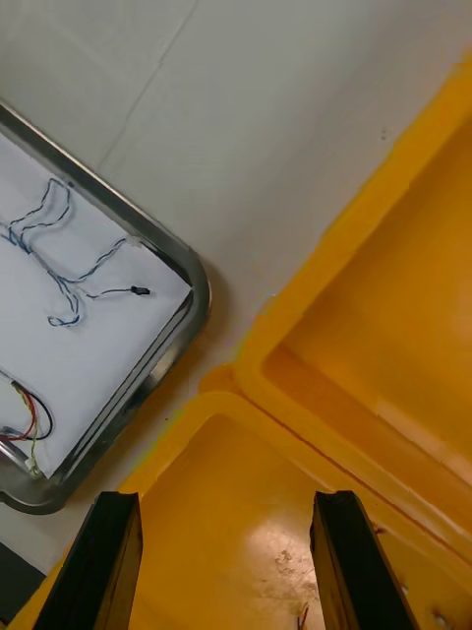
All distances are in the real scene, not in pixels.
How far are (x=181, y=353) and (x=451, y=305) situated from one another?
0.589 feet

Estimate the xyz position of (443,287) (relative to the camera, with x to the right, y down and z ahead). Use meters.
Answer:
(0.140, -0.017, 0.250)

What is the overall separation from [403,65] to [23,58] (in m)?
0.242

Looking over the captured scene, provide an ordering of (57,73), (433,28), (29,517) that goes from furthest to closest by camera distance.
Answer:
(29,517), (57,73), (433,28)

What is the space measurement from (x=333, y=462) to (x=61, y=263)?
8.95 inches

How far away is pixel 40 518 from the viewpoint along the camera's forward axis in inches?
13.65

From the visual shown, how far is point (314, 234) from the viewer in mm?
256

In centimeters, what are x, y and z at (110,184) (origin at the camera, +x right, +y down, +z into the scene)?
(-8.0, -8.9, 26.6)

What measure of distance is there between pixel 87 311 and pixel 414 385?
0.241m

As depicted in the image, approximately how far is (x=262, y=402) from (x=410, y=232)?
0.142 m

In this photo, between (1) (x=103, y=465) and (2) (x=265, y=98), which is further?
(1) (x=103, y=465)

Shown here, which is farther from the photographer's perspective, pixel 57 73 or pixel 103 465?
pixel 103 465

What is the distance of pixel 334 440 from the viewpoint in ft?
0.707

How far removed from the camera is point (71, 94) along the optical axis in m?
0.256

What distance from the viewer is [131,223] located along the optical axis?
24.7cm

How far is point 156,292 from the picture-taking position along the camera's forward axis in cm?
27.6

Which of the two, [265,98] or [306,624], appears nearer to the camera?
[265,98]

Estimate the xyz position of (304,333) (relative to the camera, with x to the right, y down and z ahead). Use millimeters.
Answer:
(53, 13, 269)

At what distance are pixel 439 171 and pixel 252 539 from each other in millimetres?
303

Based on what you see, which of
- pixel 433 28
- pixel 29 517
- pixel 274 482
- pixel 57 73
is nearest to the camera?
pixel 433 28

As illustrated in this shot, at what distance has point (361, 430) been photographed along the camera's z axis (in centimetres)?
23.9

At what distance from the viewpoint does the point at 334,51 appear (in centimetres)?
22.9

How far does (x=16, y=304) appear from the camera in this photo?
0.296m
